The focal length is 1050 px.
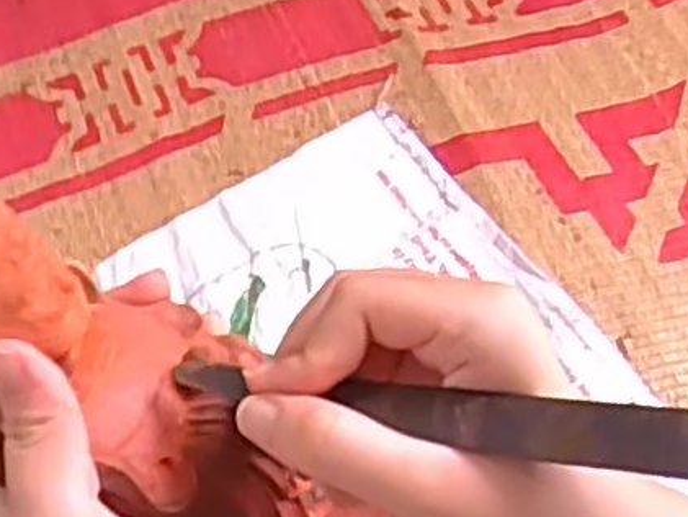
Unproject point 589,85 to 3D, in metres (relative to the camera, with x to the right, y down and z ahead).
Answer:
(0.211, -0.149, 0.892)

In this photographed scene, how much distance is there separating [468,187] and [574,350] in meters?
0.168

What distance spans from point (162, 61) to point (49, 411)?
2.373ft

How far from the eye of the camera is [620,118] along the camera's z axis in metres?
0.871

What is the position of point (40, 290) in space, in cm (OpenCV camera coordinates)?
(-7.6, 0.9, 28.2)

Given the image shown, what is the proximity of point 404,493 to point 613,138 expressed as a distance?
2.142ft

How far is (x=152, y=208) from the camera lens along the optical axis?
2.908ft

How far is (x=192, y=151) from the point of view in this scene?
910 mm

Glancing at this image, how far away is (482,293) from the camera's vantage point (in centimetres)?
27.7

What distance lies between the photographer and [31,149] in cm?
94.2

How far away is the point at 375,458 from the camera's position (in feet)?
0.870

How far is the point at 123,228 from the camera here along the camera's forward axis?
882 millimetres

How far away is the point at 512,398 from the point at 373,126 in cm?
63.6

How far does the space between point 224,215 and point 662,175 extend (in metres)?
0.356

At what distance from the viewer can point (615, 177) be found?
841mm

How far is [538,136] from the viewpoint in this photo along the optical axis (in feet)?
2.857

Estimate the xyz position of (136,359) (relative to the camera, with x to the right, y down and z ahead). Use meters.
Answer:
(-0.059, 0.029, 0.314)

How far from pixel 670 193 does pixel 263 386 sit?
2.021 ft

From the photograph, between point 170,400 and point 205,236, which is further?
point 205,236
